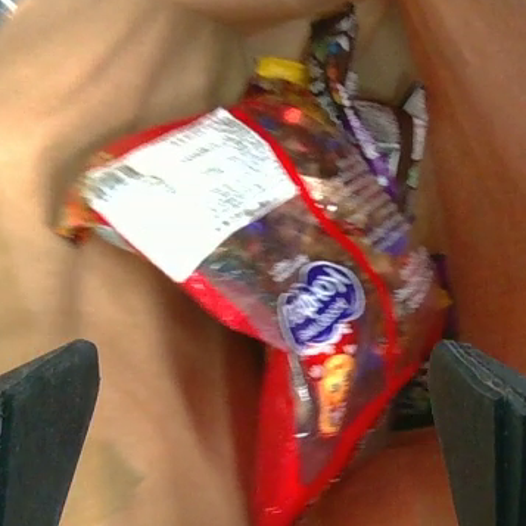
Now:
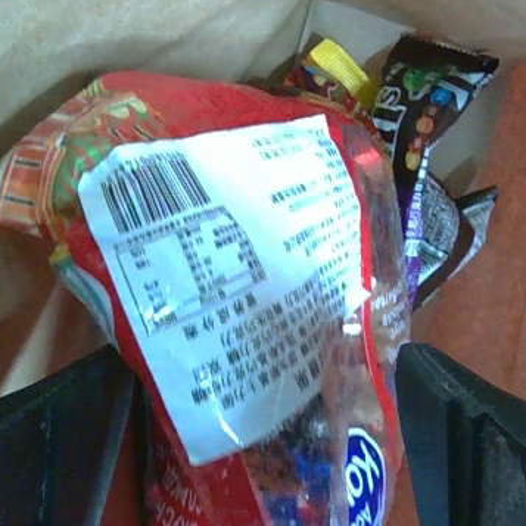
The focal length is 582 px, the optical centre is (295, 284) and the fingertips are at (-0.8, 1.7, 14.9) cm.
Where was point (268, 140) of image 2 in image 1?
[180, 138]
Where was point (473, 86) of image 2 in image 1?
[345, 30]
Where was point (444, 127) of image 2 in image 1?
[344, 67]
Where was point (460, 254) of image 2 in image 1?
[408, 137]
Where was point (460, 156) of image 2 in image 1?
[393, 74]
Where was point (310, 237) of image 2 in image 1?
[216, 170]
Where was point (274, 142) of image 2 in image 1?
[184, 137]
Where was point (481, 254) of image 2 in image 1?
[434, 128]
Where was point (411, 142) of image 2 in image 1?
[332, 87]
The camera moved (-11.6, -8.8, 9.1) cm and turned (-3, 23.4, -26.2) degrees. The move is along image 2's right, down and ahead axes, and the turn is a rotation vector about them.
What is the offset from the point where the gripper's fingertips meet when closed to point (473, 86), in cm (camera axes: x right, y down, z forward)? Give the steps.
Same point in image 1: (345, 30)
Lens distortion: small
Corrected for the turn = (345, 30) rotated by (3, -23.4, 26.2) degrees = (229, -13)
Shift in x = 229 − 473 = -244 px
Pixels from centre = 229 − 295 = -66 px
Depth = (focal length × move right − pixels from centre × move ahead) / shift = (582 × (-11.6) − (-66) × 9.1) / (-244) = (-6751.2 − (-600.6)) / (-244) = -6150.6 / (-244) = 25.2 cm
Right of the camera = (x − centre x) × depth / focal length = (473 − 295) × 25.2 / 582 = 7.7 cm
Down from the camera = (y − centre y) × depth / focal length = (86 − 284) × 25.2 / 582 = -8.6 cm
From the fingertips = (right, down, depth) − fingertips = (7.7, -8.6, 25.2) − (-0.8, 1.7, 14.9) = (8.5, -10.3, 10.3) cm
Between the fingers? no
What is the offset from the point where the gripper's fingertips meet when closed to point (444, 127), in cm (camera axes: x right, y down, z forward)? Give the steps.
Same point in image 1: (344, 67)
Lens distortion: small
Corrected for the turn = (344, 67) rotated by (3, -23.4, 26.2) degrees = (211, 20)
Shift in x = 211 − 444 = -233 px
Pixels from centre = 211 − 295 = -84 px
Depth = (focal length × move right − pixels from centre × move ahead) / shift = (582 × (-11.6) − (-84) × 9.1) / (-233) = (-6751.2 − (-764.4)) / (-233) = -5986.8 / (-233) = 25.7 cm
Right of the camera = (x − centre x) × depth / focal length = (444 − 295) × 25.7 / 582 = 6.6 cm
Down from the camera = (y − centre y) × depth / focal length = (127 − 284) × 25.7 / 582 = -6.9 cm
From the fingertips = (right, down, depth) − fingertips = (6.6, -6.9, 25.7) − (-0.8, 1.7, 14.9) = (7.4, -8.6, 10.8) cm
Between the fingers? no
